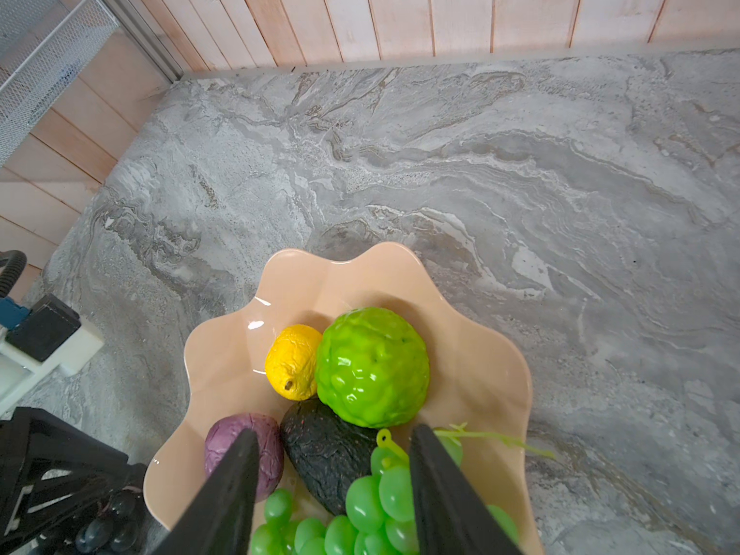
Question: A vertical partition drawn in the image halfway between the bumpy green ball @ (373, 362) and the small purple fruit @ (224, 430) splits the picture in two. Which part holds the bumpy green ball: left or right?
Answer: Right

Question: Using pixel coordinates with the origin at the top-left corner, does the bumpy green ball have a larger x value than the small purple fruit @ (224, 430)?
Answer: Yes

